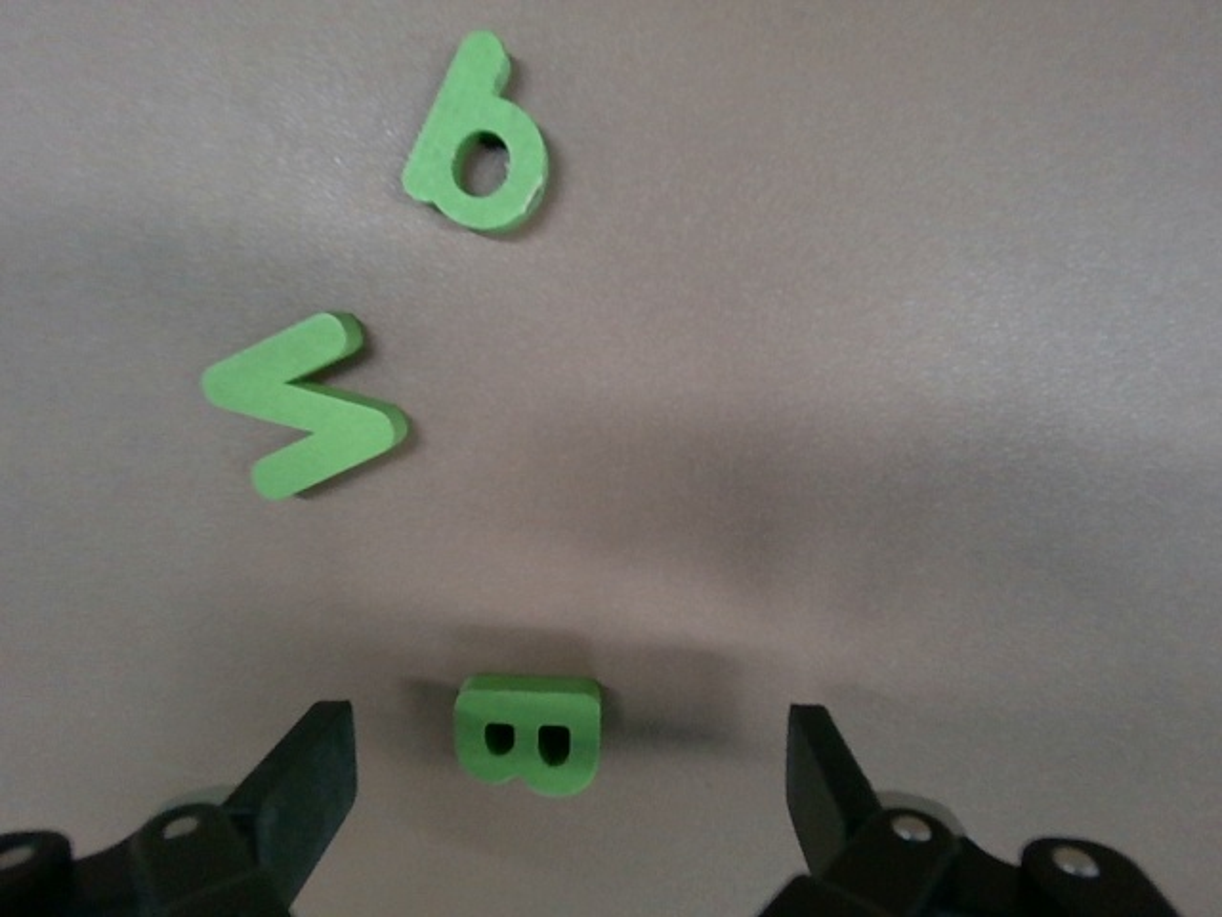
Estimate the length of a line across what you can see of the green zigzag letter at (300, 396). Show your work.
True span: about 3.0 cm
Edge pixels: (271, 336), (339, 473)
Span in pixels = sqrt((339 - 271)^2 + (473 - 336)^2) = 153 px
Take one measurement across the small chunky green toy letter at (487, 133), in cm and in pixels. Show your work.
True span: about 2.3 cm
Edge pixels: (432, 109), (547, 161)
Span in pixels = sqrt((547 - 432)^2 + (161 - 109)^2) = 126 px
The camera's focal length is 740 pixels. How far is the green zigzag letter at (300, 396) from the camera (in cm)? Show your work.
Distance from the camera = focal length * true span / span in pixels = 740 * 3.0 / 153 = 14.5 cm
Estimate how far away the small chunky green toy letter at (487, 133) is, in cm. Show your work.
Distance from the camera = focal length * true span / span in pixels = 740 * 2.3 / 126 = 13.5 cm
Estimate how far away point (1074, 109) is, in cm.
14.1
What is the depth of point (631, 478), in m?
0.156
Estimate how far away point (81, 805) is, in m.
0.173
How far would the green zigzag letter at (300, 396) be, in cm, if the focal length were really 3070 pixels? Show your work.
Distance from the camera = focal length * true span / span in pixels = 3070 * 3.0 / 153 = 60.2 cm
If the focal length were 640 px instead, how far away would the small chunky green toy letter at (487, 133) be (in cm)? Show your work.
Distance from the camera = focal length * true span / span in pixels = 640 * 2.3 / 126 = 11.7 cm
